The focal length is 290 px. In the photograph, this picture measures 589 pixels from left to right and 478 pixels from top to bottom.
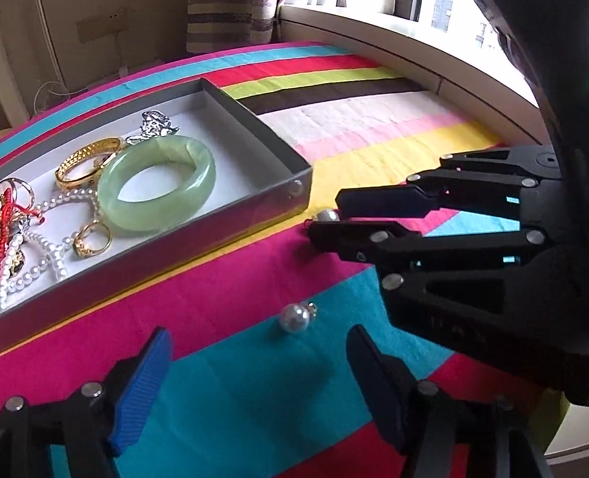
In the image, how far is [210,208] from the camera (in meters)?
0.169

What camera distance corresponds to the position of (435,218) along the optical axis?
185 millimetres

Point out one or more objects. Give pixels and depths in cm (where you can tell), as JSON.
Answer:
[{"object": "gold bangle", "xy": [88, 163]}, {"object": "green jade bangle", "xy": [156, 191]}, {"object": "grey jewelry box", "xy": [185, 252], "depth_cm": 13.9}, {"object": "gold ring", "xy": [92, 239]}, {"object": "window ledge", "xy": [403, 49]}]

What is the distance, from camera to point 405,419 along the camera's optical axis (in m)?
0.061

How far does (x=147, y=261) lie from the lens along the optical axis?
12.5cm

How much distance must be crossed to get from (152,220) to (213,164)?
1.99 inches

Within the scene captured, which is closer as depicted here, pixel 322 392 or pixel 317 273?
pixel 322 392

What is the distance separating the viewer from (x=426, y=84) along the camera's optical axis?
0.359 m

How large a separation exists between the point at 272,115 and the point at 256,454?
25.5 centimetres

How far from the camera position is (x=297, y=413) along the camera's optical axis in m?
0.106

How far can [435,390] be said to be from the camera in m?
0.068

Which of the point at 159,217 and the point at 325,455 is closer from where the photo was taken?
the point at 325,455

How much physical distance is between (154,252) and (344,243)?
0.088 meters

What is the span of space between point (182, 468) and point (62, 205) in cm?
19.3

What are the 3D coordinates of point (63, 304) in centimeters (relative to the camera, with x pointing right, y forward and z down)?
(-11.2, 10.8, 3.1)

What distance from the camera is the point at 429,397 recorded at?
0.065 m

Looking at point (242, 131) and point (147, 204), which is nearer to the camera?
point (147, 204)

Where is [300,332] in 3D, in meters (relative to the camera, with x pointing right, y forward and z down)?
(0.003, 0.129, 0.043)
